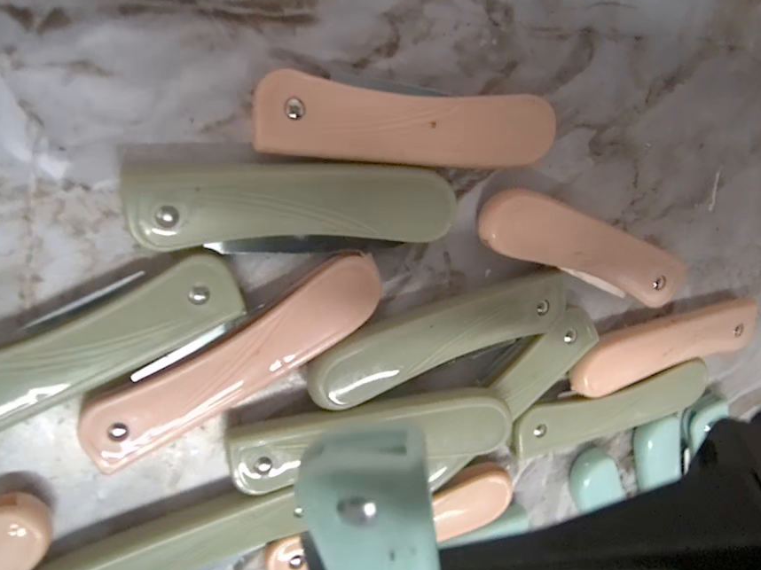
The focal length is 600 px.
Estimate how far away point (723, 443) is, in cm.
13.7
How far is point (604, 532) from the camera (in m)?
0.12
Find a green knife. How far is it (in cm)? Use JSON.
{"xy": [505, 311], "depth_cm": 21.2}
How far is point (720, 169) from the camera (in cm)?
24.7
